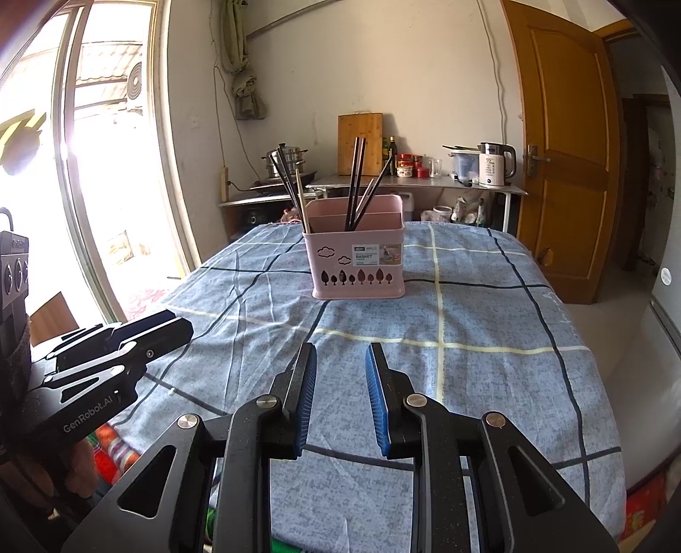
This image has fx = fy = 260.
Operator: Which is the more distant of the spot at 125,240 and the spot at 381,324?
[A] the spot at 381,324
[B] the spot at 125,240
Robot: B
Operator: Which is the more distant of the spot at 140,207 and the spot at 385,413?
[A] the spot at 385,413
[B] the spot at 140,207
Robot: B
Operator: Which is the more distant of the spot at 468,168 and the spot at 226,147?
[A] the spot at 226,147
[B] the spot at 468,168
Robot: A
